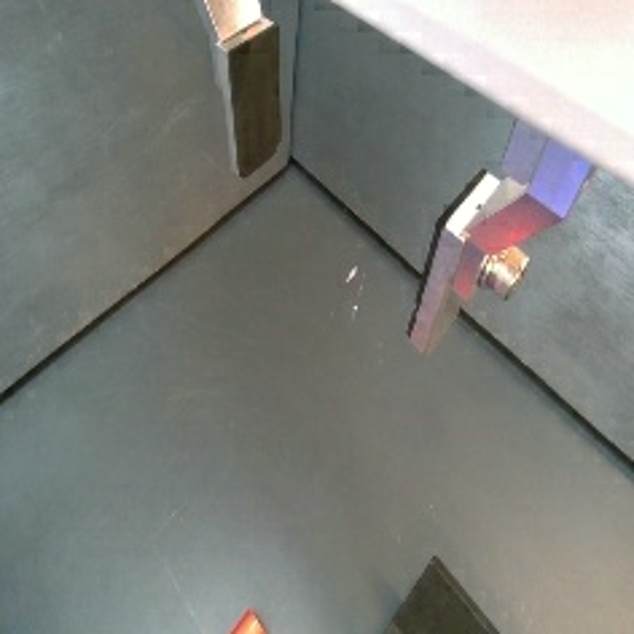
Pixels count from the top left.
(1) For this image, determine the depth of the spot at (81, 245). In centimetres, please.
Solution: 32.6
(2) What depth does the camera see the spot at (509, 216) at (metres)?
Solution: 0.100
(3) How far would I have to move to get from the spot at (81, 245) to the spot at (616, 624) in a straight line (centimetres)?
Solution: 41.2
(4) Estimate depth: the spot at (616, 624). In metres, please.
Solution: 0.253
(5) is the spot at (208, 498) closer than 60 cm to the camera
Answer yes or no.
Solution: yes
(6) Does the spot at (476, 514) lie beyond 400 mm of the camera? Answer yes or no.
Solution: no
